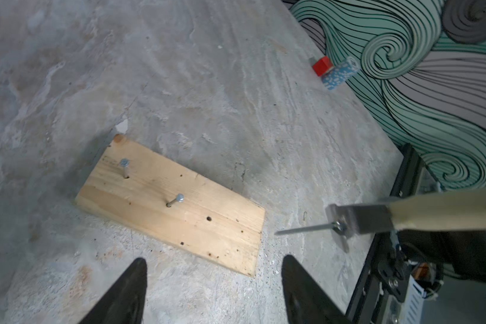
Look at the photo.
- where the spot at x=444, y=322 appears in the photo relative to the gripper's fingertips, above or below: Below.
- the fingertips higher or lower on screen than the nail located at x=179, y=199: Lower.
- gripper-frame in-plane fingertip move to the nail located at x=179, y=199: 0.032 meters left, 0.034 meters down.
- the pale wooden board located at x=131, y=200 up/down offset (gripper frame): 0.049 meters down.
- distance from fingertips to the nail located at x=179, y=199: 0.095 meters.
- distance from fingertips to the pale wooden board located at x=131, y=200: 0.139 meters.
